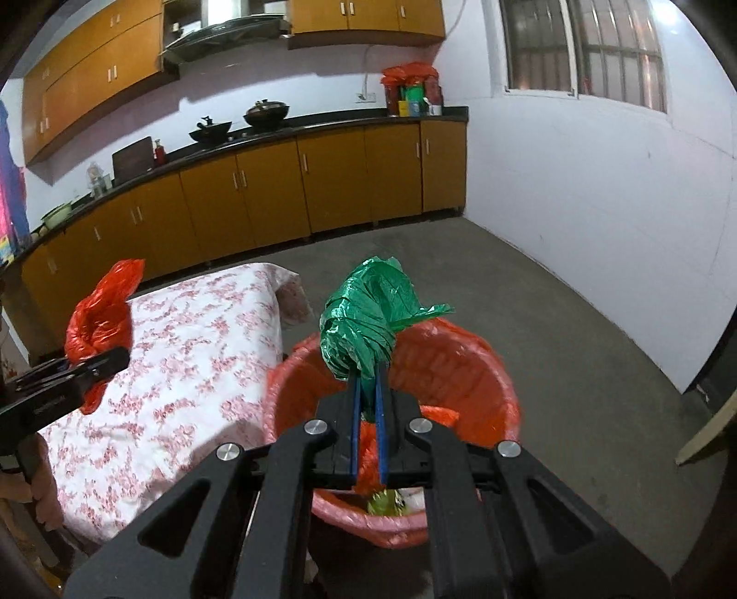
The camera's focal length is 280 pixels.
nearer the camera? pixel (523, 310) or pixel (197, 295) Pixel (197, 295).
Pixel (412, 505) vs pixel (169, 214), which is nearer the lens? Pixel (412, 505).
Tell me if pixel (584, 278) is farther away than pixel (307, 275). Answer yes or no. No.
Estimate the camera's range to pixel (424, 372). [inches] ~16.1 inches.
how far between pixel (523, 310) and pixel (169, 214)
[inches] ~80.6 inches.
